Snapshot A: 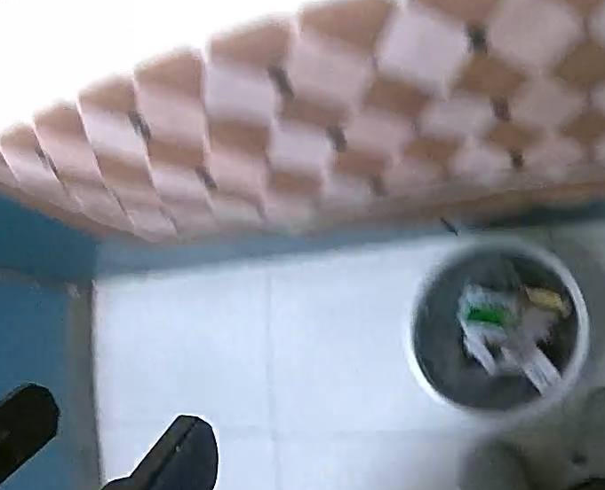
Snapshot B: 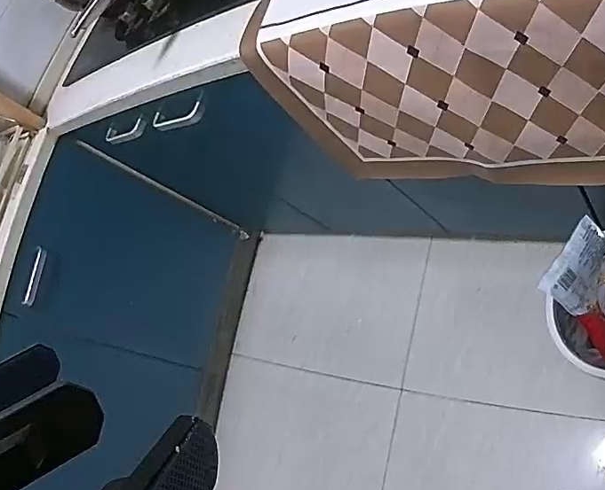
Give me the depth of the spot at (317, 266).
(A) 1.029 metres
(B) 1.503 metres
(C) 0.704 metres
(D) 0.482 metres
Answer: (B)
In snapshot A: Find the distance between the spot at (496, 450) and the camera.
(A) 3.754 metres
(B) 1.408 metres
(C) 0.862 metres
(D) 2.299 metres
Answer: (C)
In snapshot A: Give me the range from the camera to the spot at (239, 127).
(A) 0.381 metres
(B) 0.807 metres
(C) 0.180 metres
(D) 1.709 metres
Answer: (A)
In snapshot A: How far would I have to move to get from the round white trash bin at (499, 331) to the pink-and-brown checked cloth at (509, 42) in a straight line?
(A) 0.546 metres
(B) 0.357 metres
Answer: (A)
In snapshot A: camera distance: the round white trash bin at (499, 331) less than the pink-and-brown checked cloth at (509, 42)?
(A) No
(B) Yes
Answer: (A)
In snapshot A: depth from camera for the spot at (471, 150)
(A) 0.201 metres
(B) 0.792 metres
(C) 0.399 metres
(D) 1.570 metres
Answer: (C)
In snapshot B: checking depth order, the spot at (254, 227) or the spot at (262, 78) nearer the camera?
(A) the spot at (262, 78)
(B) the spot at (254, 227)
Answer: (A)
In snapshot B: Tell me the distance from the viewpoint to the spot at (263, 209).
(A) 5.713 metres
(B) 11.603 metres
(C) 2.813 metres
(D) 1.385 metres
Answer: (D)
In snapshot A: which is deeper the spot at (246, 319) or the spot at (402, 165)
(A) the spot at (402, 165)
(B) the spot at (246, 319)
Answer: (B)
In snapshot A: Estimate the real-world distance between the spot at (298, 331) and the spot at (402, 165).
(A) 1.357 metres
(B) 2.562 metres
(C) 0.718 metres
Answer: (C)
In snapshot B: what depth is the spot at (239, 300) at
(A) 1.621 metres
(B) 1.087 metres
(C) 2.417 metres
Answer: (A)
